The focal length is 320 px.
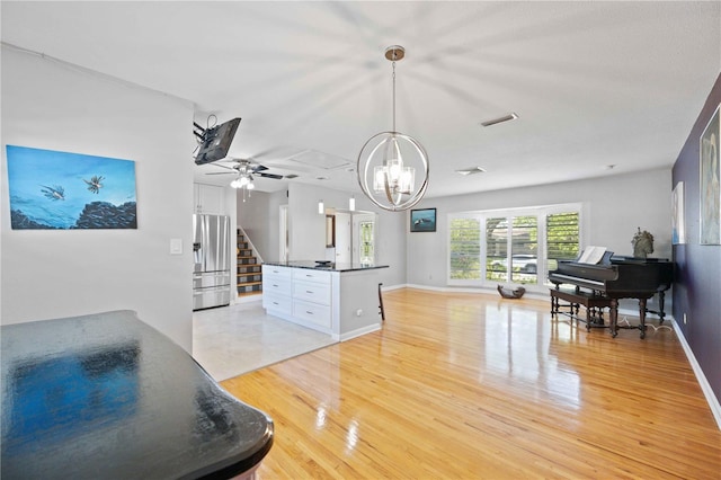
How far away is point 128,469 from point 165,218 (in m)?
2.43

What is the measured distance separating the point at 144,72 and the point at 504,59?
8.13 feet

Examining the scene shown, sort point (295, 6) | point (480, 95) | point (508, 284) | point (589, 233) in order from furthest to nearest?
1. point (508, 284)
2. point (589, 233)
3. point (480, 95)
4. point (295, 6)

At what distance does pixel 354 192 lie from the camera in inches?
301

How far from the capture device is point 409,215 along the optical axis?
889 centimetres

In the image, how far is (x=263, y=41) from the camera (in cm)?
191

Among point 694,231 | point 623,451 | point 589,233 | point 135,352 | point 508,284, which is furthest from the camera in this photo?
point 508,284

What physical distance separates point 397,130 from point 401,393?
2.59 m

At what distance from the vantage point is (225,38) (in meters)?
1.88

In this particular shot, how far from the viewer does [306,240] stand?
22.1 feet

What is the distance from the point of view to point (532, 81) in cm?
236

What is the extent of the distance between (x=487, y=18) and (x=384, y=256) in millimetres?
6727

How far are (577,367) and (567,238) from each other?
3914mm

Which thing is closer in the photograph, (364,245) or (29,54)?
(29,54)

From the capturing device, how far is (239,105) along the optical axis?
280 centimetres

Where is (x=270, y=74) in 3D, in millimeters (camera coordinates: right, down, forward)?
(-653, -1203, 2303)

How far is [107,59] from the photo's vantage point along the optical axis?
6.82 feet

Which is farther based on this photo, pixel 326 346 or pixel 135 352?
pixel 326 346

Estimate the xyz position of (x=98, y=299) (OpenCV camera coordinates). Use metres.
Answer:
(-1.88, 0.42, 2.27)

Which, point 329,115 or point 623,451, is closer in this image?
point 623,451

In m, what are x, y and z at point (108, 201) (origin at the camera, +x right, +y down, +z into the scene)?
(-1.84, -0.28, 2.31)

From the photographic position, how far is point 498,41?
189 cm

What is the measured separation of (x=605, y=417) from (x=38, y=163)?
14.1 ft
